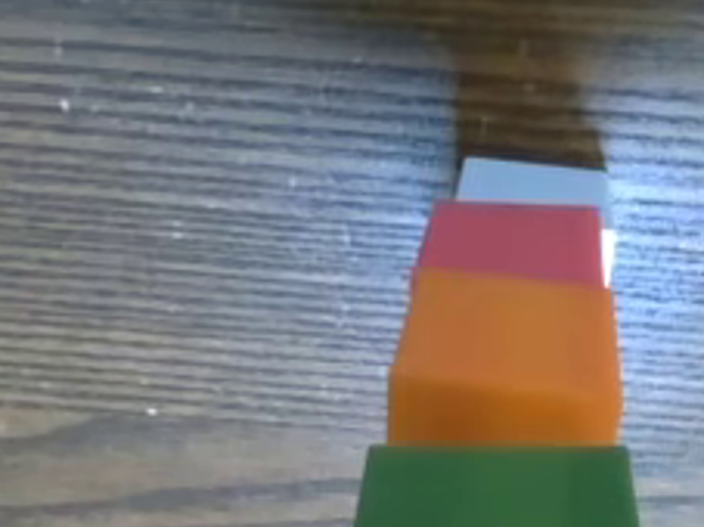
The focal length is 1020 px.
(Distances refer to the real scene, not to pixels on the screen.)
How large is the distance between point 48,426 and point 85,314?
30mm

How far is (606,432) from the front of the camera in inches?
4.36

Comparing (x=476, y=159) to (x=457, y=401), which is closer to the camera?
(x=457, y=401)

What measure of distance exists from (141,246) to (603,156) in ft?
0.291

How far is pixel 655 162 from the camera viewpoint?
175 mm

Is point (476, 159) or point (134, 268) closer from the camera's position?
point (476, 159)

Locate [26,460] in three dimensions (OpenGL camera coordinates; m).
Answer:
(-0.068, -0.042, -0.229)

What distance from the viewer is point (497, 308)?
125 millimetres

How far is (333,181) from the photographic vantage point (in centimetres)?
18.8

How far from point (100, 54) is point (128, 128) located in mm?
14

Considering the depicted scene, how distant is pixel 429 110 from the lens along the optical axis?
17.9cm

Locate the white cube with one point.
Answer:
[538,187]

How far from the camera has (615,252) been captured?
184mm

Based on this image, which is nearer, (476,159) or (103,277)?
(476,159)

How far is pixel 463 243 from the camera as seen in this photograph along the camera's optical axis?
14.0 cm

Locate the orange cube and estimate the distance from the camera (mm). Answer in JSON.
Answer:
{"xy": [507, 379], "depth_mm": 115}

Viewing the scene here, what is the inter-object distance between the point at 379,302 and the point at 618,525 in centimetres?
11.2

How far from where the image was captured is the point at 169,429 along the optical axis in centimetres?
22.0

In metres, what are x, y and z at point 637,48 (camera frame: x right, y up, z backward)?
(0.048, 0.037, -0.168)
